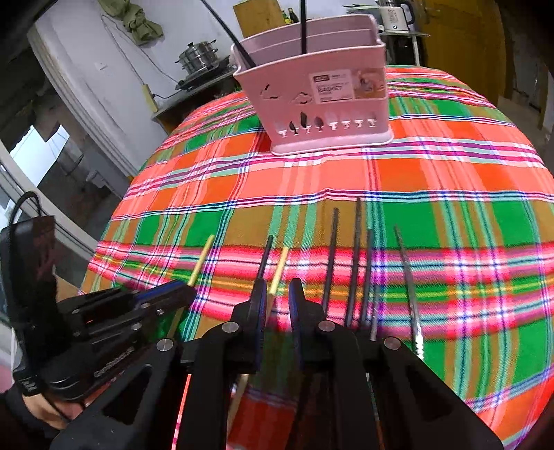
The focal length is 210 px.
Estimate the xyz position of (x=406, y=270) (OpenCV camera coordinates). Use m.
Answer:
(0.089, 0.026, 0.123)

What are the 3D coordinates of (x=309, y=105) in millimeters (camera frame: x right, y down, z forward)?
(33, -126, 183)

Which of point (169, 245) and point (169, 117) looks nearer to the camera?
point (169, 245)

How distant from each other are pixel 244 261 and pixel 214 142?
0.235 metres

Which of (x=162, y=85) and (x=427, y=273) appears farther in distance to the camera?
(x=162, y=85)

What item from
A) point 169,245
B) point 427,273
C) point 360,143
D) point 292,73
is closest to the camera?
point 427,273

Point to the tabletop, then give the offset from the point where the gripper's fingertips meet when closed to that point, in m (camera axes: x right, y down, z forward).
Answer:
(450, 166), offset (0.167, -0.100, 0.017)

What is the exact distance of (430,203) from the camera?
0.457 ft

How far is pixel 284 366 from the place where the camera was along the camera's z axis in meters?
0.120

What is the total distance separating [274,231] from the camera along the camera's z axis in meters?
0.183

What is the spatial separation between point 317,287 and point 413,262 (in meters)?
0.071

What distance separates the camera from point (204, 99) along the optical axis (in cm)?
121.1

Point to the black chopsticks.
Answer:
[357, 242]

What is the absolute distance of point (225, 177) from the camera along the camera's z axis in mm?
252

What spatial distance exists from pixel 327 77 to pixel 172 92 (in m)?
1.746

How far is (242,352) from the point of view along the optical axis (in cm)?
6.8

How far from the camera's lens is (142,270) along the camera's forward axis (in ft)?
0.722

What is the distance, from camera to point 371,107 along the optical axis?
168 millimetres

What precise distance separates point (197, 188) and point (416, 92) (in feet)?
1.163

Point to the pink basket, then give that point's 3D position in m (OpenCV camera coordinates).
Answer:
(313, 100), at (0.037, -0.128, 0.177)
